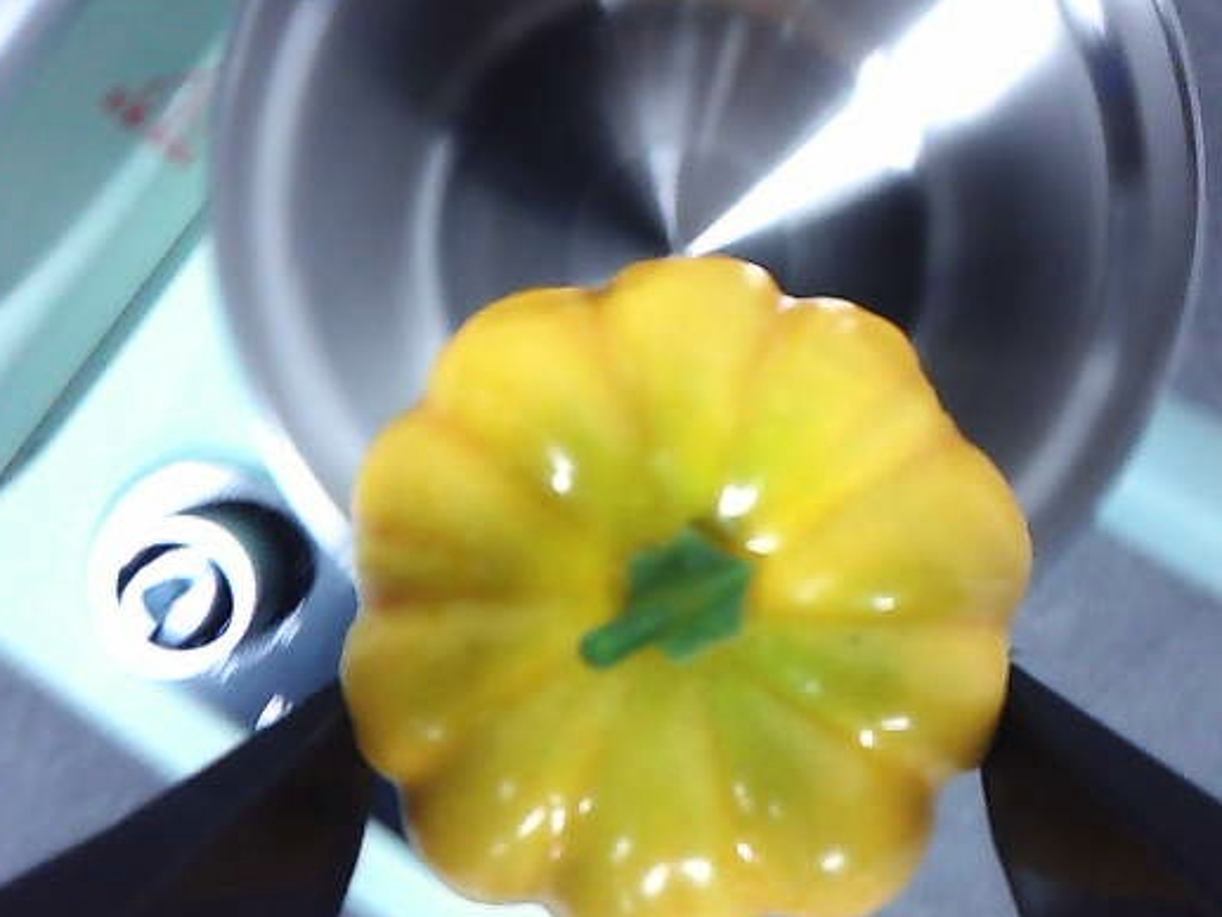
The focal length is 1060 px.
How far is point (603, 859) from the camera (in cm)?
10.0
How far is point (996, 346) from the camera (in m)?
0.200
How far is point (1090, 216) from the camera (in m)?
0.184
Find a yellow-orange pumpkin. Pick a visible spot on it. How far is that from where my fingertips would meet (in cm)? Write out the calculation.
Where the fingertips would meet: at (682, 699), depth ≈ 12.3 cm
Yellow-orange pumpkin: at (679, 601), depth ≈ 10.6 cm
Ahead = object depth - fingertip depth = 10.6 - 12.3 = -1.7 cm
Right of the fingertips ≈ 0.0 cm
Down from the fingertips ≈ -1.4 cm
Total distance = √(ahead² + right² + down²) = √((-1.7)² + 0.0² + (-1.4)²) = 2.2 cm
